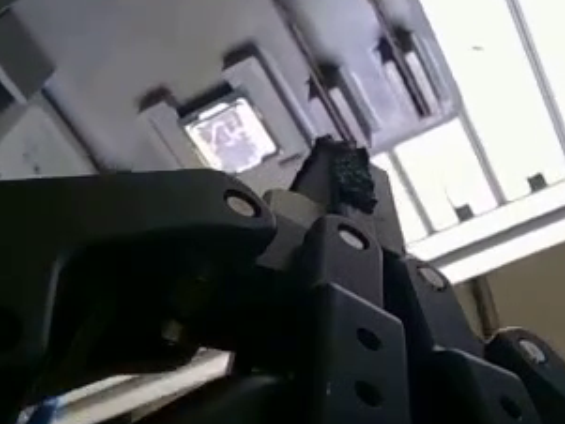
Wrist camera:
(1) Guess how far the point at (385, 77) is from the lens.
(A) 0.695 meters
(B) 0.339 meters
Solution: B
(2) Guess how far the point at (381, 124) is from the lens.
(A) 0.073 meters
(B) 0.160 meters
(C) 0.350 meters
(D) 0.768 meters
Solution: C
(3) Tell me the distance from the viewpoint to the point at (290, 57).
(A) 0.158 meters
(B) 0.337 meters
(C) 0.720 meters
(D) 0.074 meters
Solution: B
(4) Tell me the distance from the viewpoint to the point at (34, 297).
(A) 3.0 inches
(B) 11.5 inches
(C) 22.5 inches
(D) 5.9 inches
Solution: A
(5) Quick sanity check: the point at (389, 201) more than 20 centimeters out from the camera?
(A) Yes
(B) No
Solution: B
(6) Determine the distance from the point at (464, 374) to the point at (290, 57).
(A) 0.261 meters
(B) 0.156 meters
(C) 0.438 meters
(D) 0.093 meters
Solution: A
